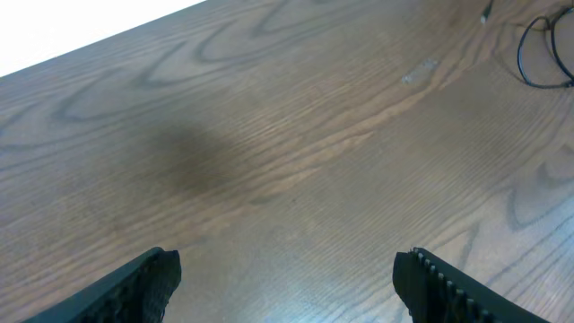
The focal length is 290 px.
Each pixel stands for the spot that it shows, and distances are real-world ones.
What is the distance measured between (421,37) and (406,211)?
12.71 inches

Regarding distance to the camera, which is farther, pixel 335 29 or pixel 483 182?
pixel 335 29

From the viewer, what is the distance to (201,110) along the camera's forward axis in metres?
0.413

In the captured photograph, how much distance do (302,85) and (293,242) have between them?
234 mm

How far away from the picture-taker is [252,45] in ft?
1.534

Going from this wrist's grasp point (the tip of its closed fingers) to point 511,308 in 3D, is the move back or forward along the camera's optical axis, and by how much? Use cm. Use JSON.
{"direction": "back", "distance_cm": 3.5}

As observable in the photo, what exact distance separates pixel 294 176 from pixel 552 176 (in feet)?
1.267

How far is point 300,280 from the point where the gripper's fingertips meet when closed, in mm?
266

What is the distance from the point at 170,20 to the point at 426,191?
0.474 meters

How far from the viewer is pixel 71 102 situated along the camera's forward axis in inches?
15.64

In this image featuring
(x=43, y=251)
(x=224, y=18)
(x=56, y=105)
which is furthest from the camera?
(x=224, y=18)

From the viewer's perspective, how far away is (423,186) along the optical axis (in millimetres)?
402

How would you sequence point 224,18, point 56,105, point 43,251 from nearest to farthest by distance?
1. point 43,251
2. point 56,105
3. point 224,18

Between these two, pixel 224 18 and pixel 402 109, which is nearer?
pixel 402 109

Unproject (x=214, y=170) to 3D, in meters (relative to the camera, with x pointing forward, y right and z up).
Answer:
(0.381, -0.097, -0.012)

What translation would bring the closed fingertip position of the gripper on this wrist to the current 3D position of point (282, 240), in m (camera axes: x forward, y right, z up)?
(0.260, -0.007, -0.061)

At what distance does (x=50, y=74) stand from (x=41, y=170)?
0.488 ft

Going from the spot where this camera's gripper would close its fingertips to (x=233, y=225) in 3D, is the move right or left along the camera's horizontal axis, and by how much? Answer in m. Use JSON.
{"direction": "left", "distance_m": 0.067}

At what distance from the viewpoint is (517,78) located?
0.498m

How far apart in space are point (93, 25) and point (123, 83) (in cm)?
9.7

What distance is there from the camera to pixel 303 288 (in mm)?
337

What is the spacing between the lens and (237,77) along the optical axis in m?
0.440

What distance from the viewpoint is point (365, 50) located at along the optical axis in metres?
0.487

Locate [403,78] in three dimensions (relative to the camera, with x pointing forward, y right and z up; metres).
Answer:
(0.472, 0.185, 0.135)

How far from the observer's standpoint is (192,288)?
12.80 inches

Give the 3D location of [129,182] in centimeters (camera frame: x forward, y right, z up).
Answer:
(36.3, -20.0, -2.6)

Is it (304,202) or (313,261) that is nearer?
(313,261)
